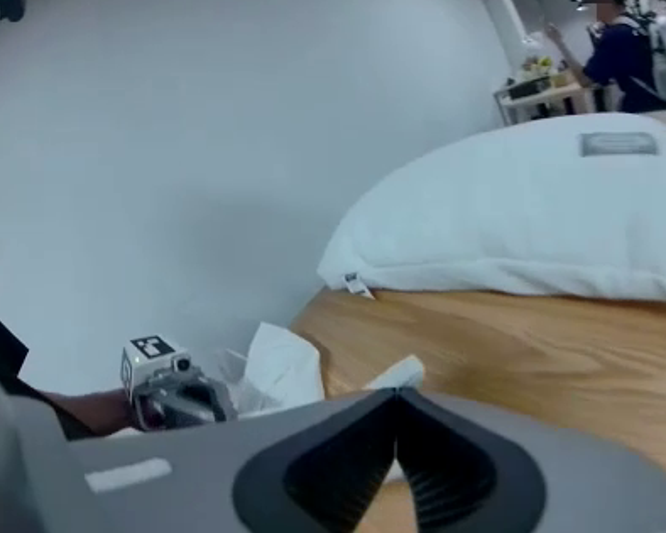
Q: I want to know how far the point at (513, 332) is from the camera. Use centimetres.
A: 24.5cm
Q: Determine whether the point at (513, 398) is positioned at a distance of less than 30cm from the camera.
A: Yes
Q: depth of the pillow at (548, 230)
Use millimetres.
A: 189mm
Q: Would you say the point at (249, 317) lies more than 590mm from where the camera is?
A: Yes
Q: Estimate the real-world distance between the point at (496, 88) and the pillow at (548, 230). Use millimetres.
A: 3154mm
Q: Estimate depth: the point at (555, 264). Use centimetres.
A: 19.0cm
